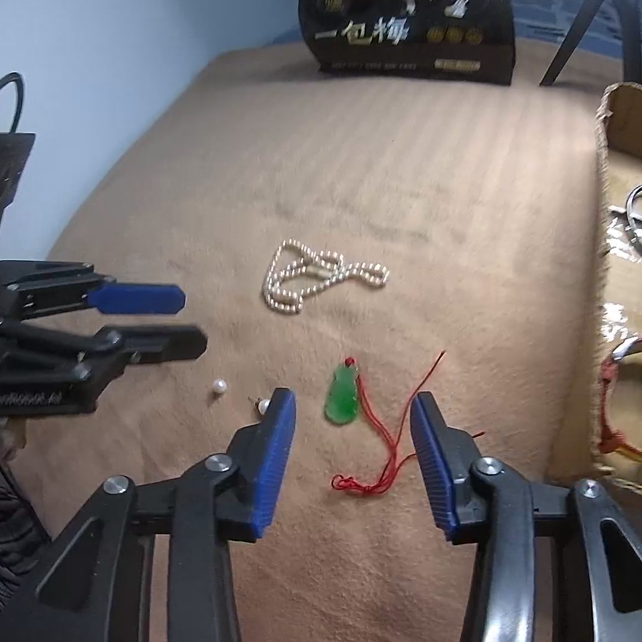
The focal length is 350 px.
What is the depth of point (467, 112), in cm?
26.8
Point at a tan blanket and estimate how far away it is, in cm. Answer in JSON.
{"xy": [402, 165], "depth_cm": 25.0}
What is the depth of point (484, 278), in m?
0.187
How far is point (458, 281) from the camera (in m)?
0.191
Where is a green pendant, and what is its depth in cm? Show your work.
Position in the image: (342, 396)
Endpoints: (341, 363), (341, 426)
Size in the image = 426 - 363 = 63 px
Actual size ~ 3.3 cm
Distance = focal length * actual size / size in the image = 350 * 3.3 / 63 = 18.3 cm
